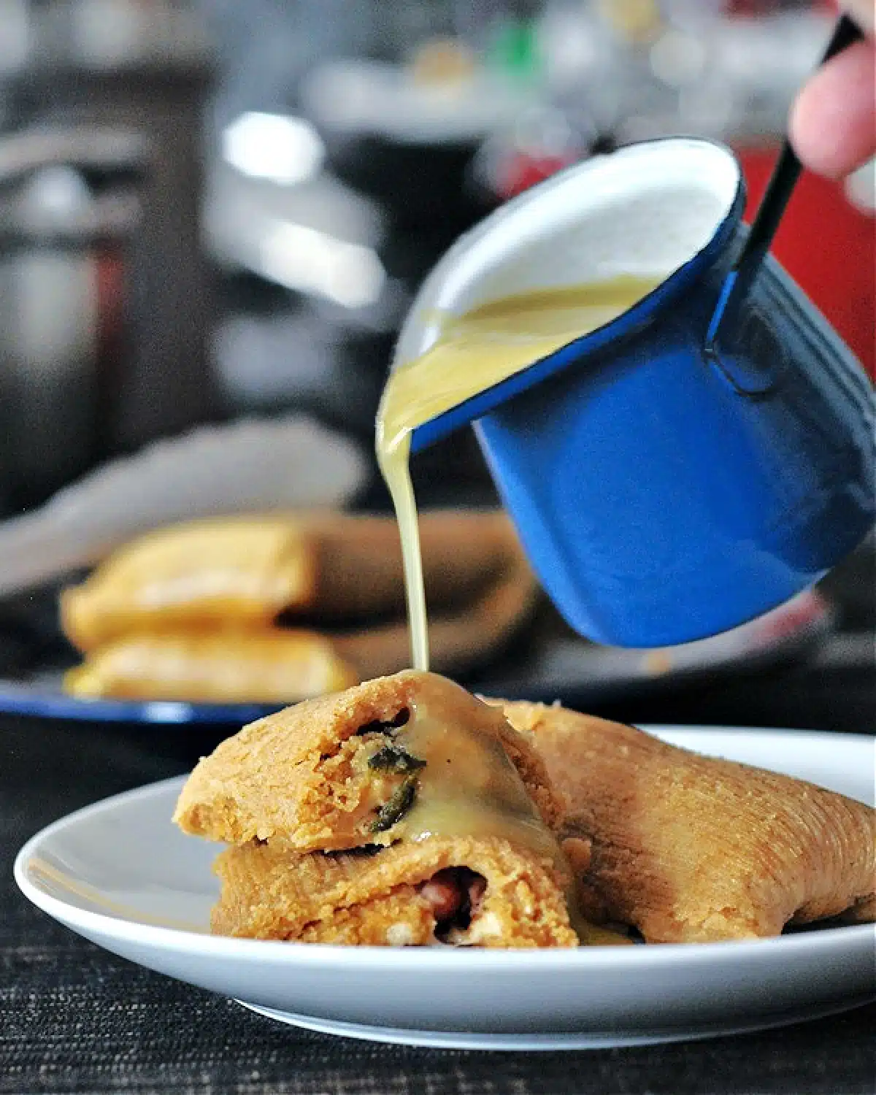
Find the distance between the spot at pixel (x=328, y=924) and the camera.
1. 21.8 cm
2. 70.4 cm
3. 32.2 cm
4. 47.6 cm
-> 4
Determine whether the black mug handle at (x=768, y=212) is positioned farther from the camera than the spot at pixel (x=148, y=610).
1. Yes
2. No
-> 2
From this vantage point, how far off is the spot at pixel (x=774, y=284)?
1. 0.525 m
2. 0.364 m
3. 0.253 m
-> 1
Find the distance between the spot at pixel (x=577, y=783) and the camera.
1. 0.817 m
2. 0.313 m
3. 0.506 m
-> 3
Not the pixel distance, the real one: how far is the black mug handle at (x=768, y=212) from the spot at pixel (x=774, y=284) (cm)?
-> 1.4 cm
